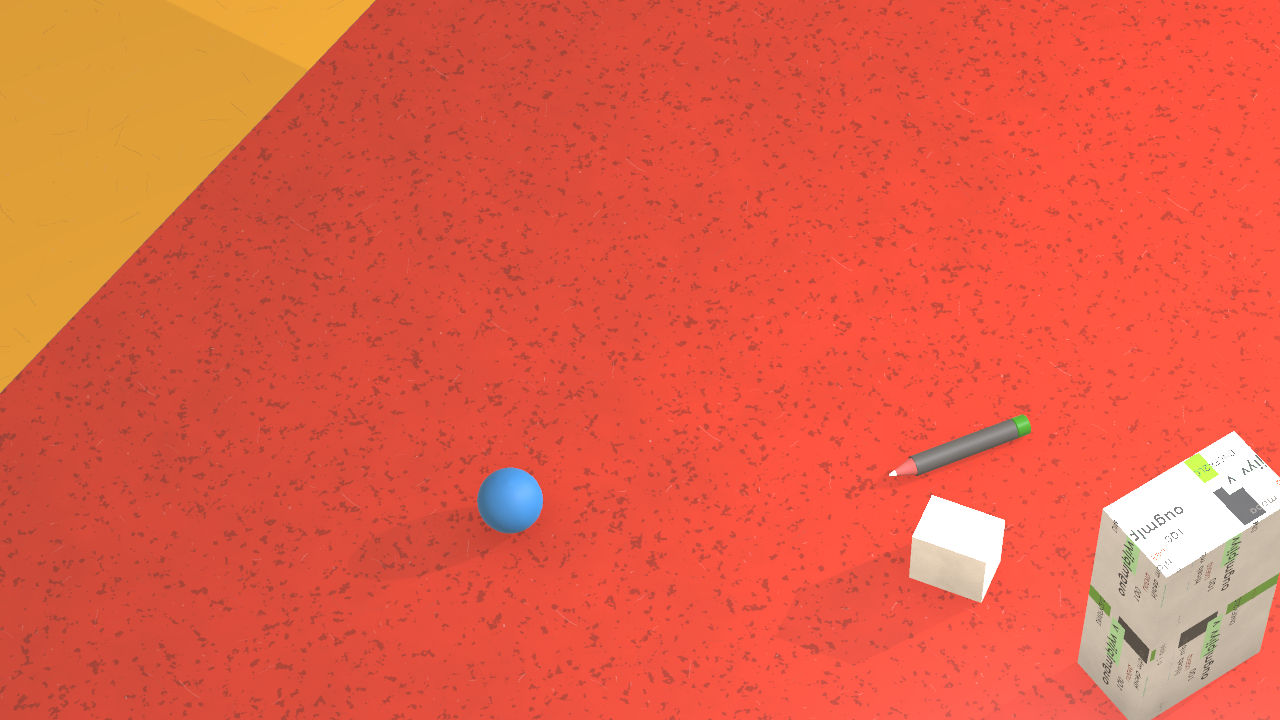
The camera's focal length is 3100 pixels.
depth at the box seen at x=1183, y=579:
5.9ft
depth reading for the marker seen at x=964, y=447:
6.7ft
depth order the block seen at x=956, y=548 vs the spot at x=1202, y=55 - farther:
the spot at x=1202, y=55
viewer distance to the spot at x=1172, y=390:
6.8ft
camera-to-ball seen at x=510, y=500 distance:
6.5ft
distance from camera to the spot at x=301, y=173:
7.3ft
